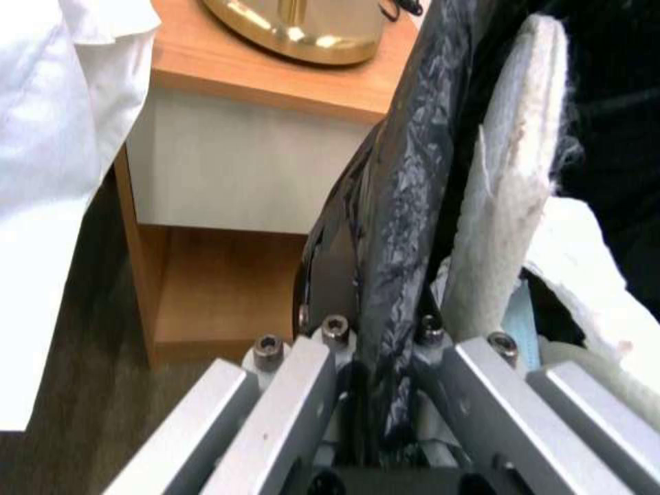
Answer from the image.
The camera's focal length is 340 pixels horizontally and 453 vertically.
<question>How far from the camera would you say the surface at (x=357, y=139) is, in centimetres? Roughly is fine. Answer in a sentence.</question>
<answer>I'd estimate 37 centimetres.</answer>
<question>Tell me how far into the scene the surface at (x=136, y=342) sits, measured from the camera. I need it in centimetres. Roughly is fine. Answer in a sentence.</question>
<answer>It's roughly 61 centimetres from the lens.</answer>
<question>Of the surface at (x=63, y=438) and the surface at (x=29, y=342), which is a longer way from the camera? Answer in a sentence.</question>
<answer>My answer is the surface at (x=63, y=438).</answer>
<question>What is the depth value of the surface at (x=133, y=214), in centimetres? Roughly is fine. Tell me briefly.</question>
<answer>Approximately 39 centimetres.</answer>
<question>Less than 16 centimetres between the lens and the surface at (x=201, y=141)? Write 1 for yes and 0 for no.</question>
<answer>0</answer>
